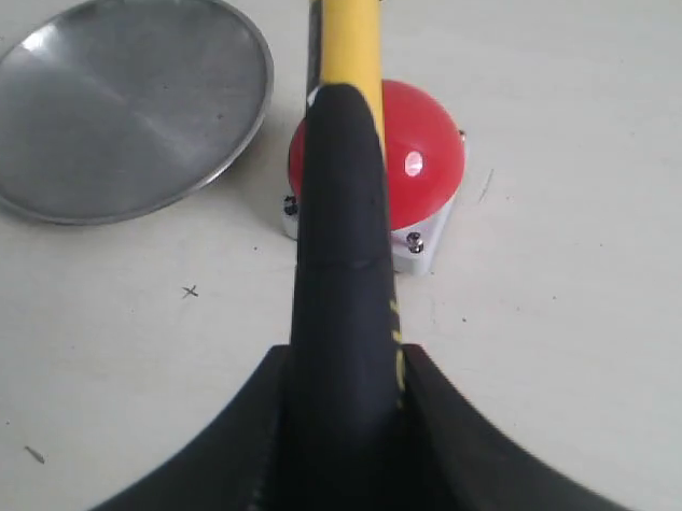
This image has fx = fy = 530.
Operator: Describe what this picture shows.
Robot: A black gripper and a long yellow object are seen over a pale, marked surface, with a red dome-shaped button on a white base and a round grey metal dish nearby.
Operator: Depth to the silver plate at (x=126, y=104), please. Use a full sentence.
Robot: Looking through the camera, the silver plate at (x=126, y=104) is about 36.6 centimeters away.
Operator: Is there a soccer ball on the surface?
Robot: No, there is no soccer ball in view.
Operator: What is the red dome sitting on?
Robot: The red dome is on a white base.
